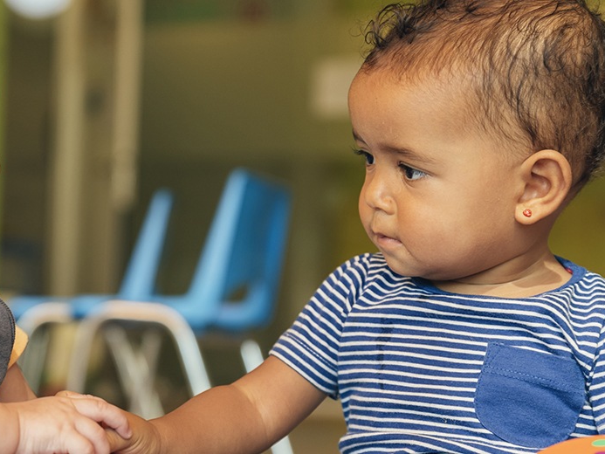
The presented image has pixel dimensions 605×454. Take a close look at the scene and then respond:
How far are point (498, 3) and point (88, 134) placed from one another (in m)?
3.67

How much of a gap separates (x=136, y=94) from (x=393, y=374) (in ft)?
12.4

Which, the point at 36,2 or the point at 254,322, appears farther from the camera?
the point at 36,2

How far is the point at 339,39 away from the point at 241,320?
2.18 metres

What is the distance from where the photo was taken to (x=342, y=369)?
0.96 meters

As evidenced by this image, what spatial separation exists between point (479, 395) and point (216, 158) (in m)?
3.82

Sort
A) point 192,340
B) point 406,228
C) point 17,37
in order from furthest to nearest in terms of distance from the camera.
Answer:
point 17,37
point 192,340
point 406,228

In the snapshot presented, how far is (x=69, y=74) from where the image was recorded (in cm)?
432

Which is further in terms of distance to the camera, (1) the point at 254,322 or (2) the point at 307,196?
(2) the point at 307,196

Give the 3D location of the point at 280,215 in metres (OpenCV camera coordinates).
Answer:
(-0.06, -0.03, 2.86)

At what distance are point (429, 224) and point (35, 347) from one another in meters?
2.92

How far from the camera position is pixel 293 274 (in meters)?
4.62

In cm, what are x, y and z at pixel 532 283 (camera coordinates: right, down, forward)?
(20, 5, 93)

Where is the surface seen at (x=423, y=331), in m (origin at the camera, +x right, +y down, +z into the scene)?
(0.11, 0.09, 0.92)

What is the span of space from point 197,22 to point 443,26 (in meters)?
3.86

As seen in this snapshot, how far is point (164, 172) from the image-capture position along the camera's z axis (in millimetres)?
4615

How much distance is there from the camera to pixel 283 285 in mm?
4616

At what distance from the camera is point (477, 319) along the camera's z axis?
907 millimetres

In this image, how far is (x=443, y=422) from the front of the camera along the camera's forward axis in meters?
0.88

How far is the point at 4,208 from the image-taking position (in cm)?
406

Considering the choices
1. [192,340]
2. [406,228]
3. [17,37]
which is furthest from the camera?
[17,37]

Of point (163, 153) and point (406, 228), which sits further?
point (163, 153)

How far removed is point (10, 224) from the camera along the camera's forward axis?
410 centimetres
